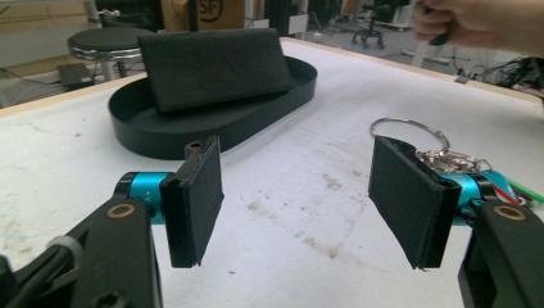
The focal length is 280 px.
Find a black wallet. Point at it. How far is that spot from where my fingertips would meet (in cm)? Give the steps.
Where the fingertips would meet: at (295, 172), depth ~ 11.4 cm
Black wallet: at (211, 67), depth ~ 34.5 cm
Ahead = object depth - fingertip depth = 34.5 - 11.4 = 23.1 cm
Right of the fingertips ~ -8.5 cm
Down from the fingertips ~ -11.5 cm
Total distance = sqrt(ahead**2 + right**2 + down**2) = sqrt(23.1**2 + (-8.5)**2 + (-11.5)**2) = 27.2 cm
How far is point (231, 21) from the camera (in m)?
2.478
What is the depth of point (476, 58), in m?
2.889
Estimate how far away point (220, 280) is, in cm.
16.9
